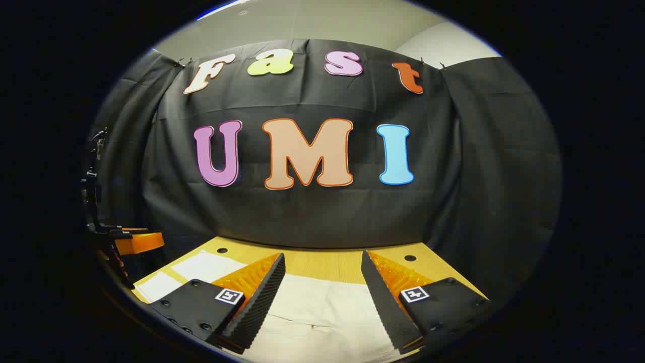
> What's the distance from my viewpoint to the spot at pixel [269, 103]? Round it.
approximately 55 centimetres
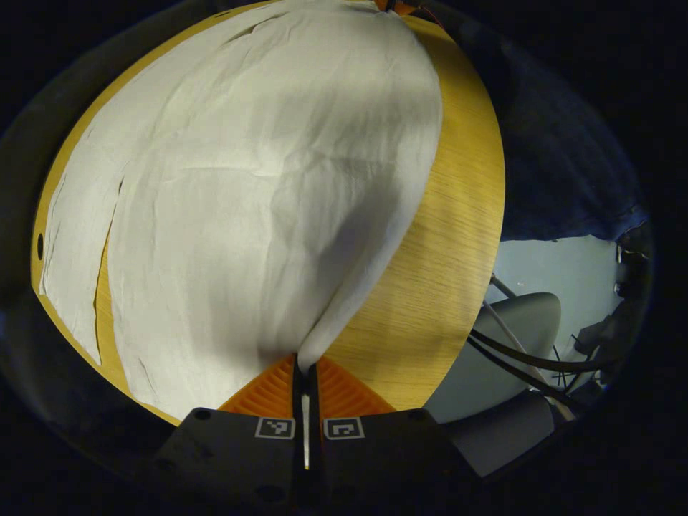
> What's the distance from my viewpoint to the spot at pixel [317, 417]? Round it.
approximately 7 centimetres
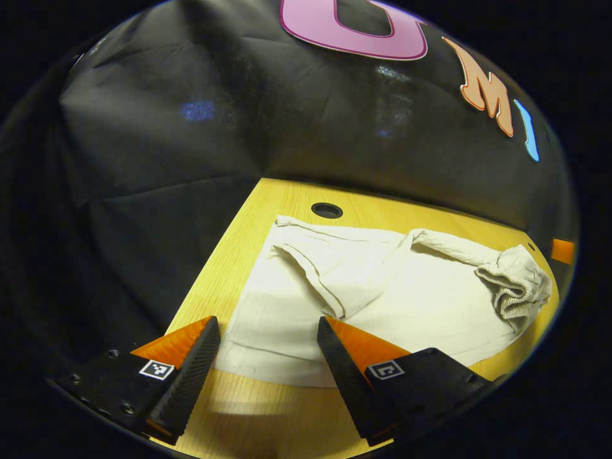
> What's the distance from my viewpoint to the spot at pixel [393, 336]? Round it.
approximately 16 centimetres
